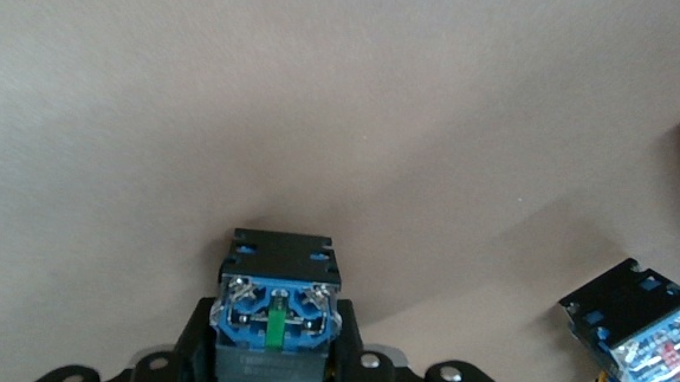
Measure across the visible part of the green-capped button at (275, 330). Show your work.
Actual size ~ 1.5 cm
Opposite edges: (274, 349), (278, 297)
Size in pixels = sqrt((278 - 274)**2 + (349 - 297)**2) = 52 px
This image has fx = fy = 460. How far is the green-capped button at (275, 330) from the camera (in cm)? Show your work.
Distance from the camera = focal length * actual size / size in pixels = 460 * 1.5 / 52 = 13.3 cm
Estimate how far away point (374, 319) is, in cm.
16.9
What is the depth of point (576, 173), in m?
0.161
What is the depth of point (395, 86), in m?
0.147
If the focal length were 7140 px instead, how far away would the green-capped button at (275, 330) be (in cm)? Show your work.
Distance from the camera = focal length * actual size / size in pixels = 7140 * 1.5 / 52 = 206.0 cm
